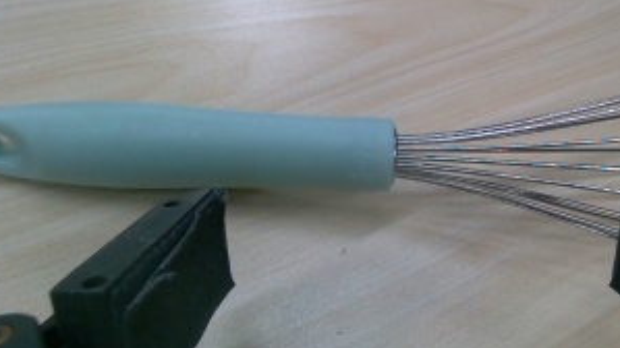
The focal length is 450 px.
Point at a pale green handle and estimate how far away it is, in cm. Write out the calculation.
Location: (104, 143)
Edges: (164, 187), (168, 106)
Span in pixels = √((168 - 164)² + (187 - 106)²) = 81 px
Physical span ≈ 2.3 cm
Distance = focal length · physical span / span in pixels = 450 · 2.3 / 81 = 12.8 cm
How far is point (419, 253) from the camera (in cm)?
14.1
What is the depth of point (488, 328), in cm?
13.2
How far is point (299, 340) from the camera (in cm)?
12.1
